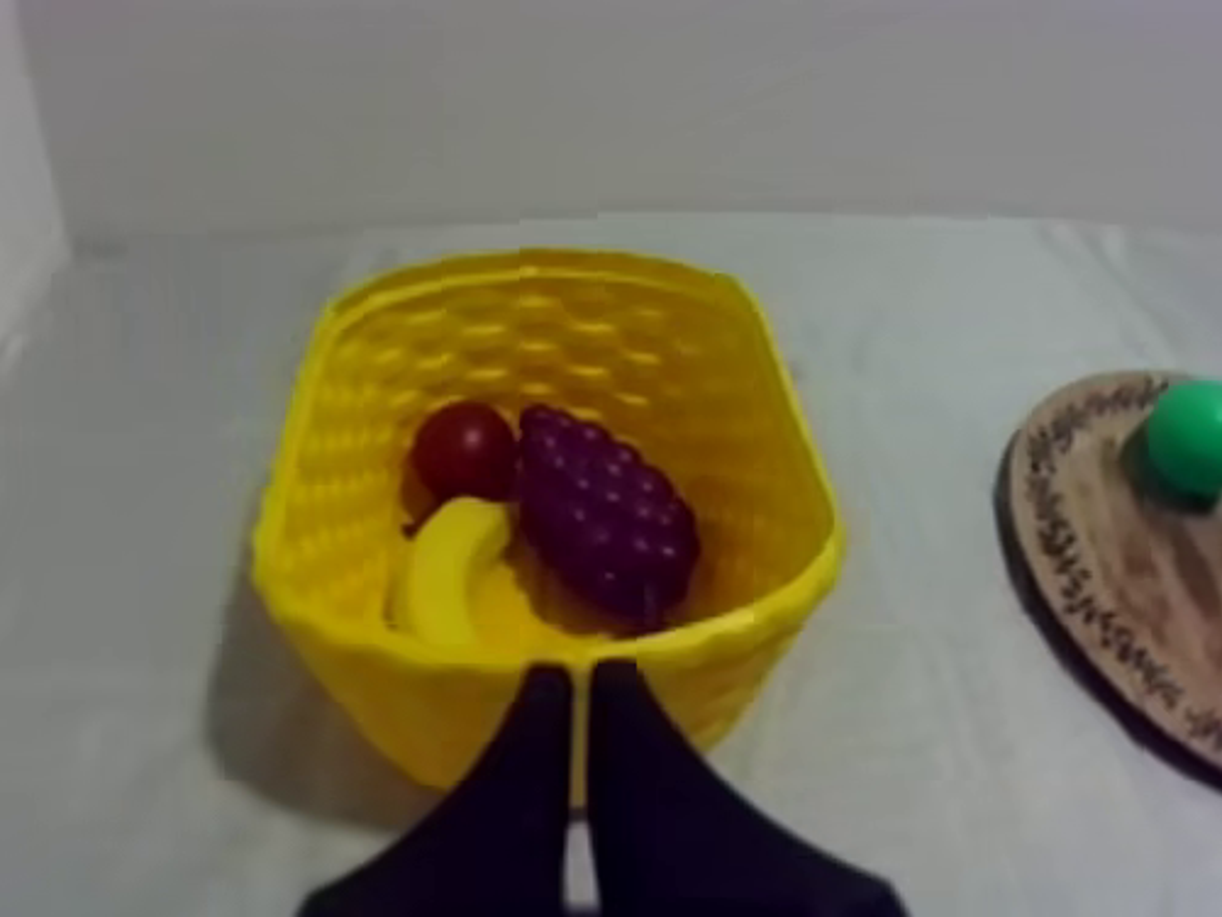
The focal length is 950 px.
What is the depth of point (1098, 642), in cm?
36.5
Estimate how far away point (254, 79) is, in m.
0.633
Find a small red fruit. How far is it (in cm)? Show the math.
Position in the image: (464, 447)
Endpoints: (410, 452), (515, 448)
Span in the image = √((515 − 410)² + (452 − 448)²) = 105 px
Physical span ≈ 4.9 cm
Distance from the camera = focal length × physical span / span in the image = 950 × 4.9 / 105 = 44.3 cm
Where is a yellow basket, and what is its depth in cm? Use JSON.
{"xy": [618, 335], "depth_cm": 44.3}
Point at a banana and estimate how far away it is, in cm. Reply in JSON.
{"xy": [459, 542], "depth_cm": 40.9}
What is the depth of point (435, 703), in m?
0.269
